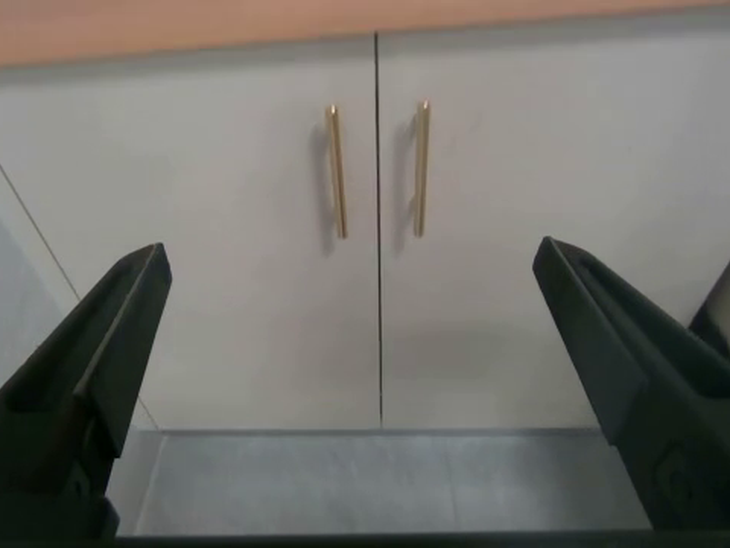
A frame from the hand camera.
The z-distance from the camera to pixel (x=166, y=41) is 39 centimetres.
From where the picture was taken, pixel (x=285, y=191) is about 50 centimetres away.
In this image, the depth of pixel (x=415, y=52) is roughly 41 centimetres.
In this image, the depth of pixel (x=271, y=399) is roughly 77 centimetres.
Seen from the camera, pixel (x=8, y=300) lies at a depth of 53 centimetres.
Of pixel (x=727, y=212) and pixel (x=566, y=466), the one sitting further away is pixel (x=566, y=466).
